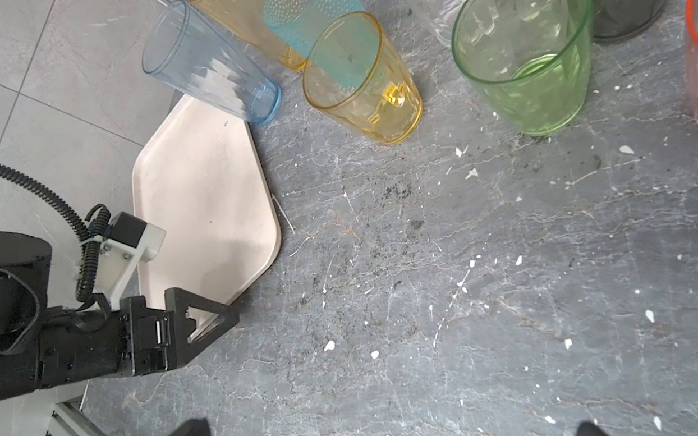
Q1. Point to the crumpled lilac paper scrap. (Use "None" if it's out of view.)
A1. None

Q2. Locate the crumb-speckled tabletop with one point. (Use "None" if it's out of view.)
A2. 516,322

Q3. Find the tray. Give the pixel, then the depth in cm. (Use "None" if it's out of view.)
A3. 201,193, 58.0 cm

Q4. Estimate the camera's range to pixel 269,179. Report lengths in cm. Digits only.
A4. 48.7

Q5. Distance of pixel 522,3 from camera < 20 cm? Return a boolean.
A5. False

